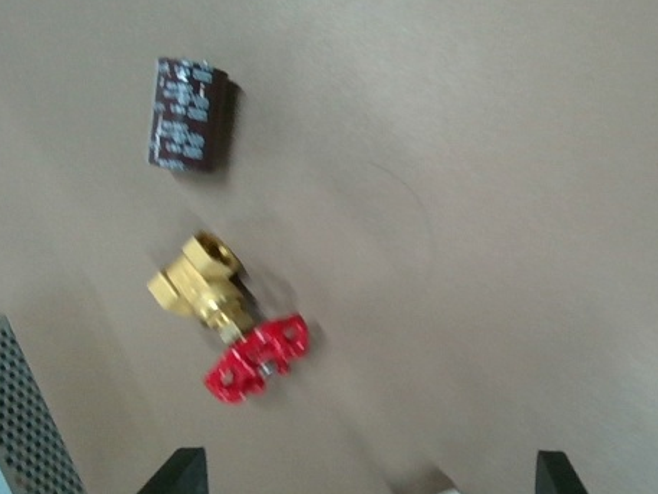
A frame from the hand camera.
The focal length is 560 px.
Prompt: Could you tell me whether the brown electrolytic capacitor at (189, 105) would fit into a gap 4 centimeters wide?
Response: Yes

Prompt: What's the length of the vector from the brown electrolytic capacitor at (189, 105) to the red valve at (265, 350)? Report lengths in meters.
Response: Between the brown electrolytic capacitor at (189, 105) and the red valve at (265, 350), the distance is 0.109 meters.

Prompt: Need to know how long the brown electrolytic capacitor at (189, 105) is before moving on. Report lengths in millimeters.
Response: Measured end to end, the brown electrolytic capacitor at (189, 105) is approximately 47 millimeters.

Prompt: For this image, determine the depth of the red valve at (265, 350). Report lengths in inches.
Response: The range from the camera to the red valve at (265, 350) is 9.2 inches.

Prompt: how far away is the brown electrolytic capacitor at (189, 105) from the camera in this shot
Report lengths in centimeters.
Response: The brown electrolytic capacitor at (189, 105) lies at roughly 23.6 centimeters from the camera.

